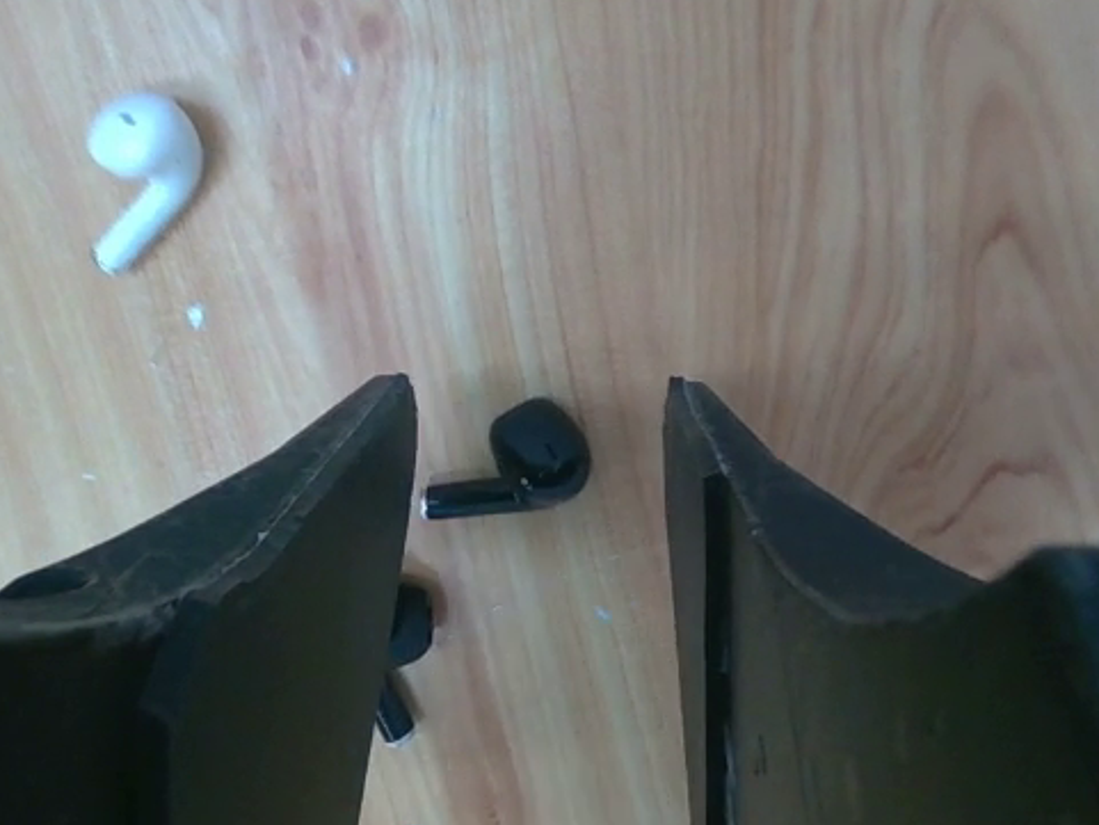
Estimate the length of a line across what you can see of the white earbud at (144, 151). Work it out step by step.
Real size: about 2.5 cm
Edges: (141, 94), (150, 242)
Size in the image = sqrt((150 - 141)^2 + (242 - 94)^2) = 148 px
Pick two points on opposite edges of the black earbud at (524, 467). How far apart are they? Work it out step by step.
Real size: about 2.4 cm
Edges: (476, 516), (573, 419)
Size in the image = sqrt((573 - 476)^2 + (516 - 419)^2) = 137 px
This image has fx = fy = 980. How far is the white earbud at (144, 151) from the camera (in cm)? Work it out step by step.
Depth = focal length * real size / size in the image = 980 * 2.5 / 148 = 16.6 cm
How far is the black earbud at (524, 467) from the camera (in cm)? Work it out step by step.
Depth = focal length * real size / size in the image = 980 * 2.4 / 137 = 17.2 cm
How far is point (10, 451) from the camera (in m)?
0.18
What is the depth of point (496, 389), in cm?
17.1
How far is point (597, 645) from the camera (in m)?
0.17
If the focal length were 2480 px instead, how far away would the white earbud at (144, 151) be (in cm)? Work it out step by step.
Depth = focal length * real size / size in the image = 2480 * 2.5 / 148 = 41.9 cm
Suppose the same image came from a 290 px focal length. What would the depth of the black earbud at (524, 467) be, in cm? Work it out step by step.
Depth = focal length * real size / size in the image = 290 * 2.4 / 137 = 5.1 cm
